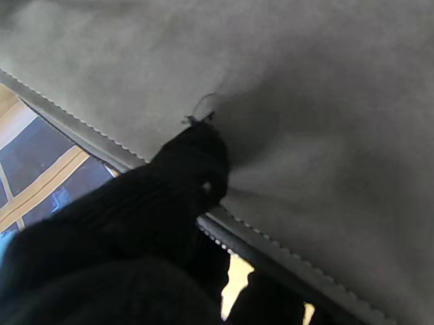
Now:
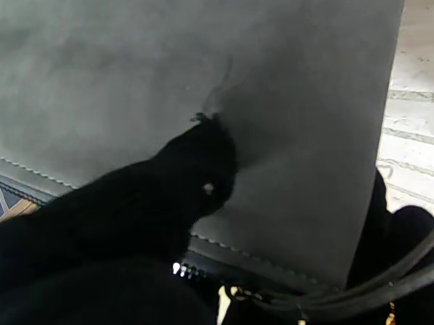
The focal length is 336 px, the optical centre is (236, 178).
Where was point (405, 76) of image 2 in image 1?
out of view
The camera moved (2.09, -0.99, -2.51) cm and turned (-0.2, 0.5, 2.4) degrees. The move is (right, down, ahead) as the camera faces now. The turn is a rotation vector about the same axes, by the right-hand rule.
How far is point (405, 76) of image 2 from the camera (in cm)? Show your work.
Match in image 1: out of view, so can't triangulate
Estimated depth ≈ 21.1 cm
